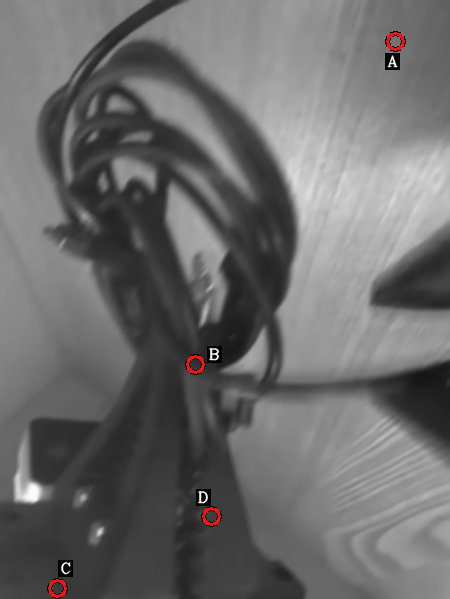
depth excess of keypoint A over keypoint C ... 9.2 cm
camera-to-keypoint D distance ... 13.1 cm
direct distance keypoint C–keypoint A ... 24.6 cm
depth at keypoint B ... 13.1 cm
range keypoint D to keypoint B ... 4.4 cm
